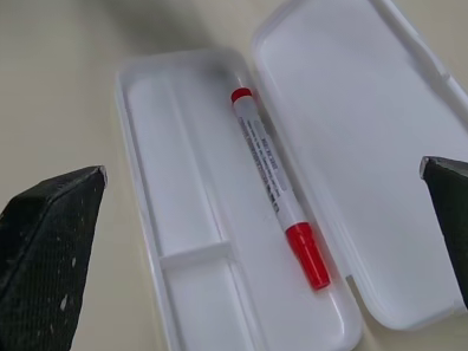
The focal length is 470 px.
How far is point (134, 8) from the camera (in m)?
0.351
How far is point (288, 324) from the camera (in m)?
0.217
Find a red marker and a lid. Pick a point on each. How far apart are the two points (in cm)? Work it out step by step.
Red marker: at (299, 233), depth ~ 23.6 cm
Lid: at (359, 98), depth ~ 24.6 cm
Difference across the image ~ 7.6 cm
Depth difference = 24.6 - 23.6 = 1.0 cm
Straight-line distance = sqrt(difference across the image**2 + depth difference**2) = sqrt(7.6**2 + 1.0**2) = 7.7 cm
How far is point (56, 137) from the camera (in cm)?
27.1
